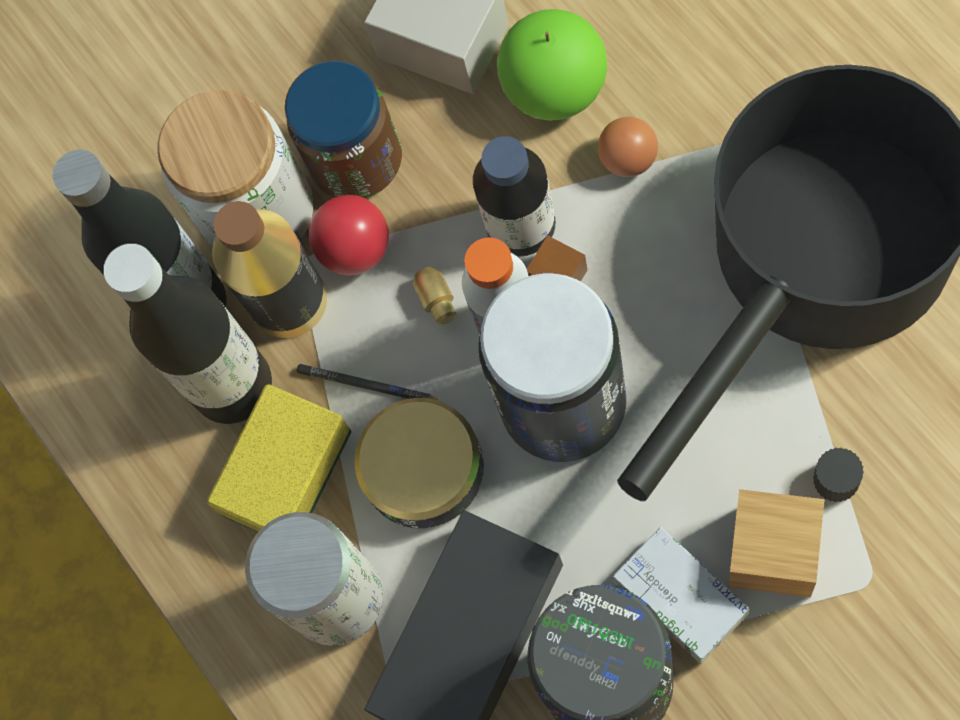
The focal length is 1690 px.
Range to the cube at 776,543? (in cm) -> Around 107 cm.
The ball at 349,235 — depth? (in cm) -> Around 117 cm.
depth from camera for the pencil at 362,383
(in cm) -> Around 118 cm.
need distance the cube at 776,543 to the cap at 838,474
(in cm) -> Around 7 cm.
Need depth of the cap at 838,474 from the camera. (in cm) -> Around 110 cm.
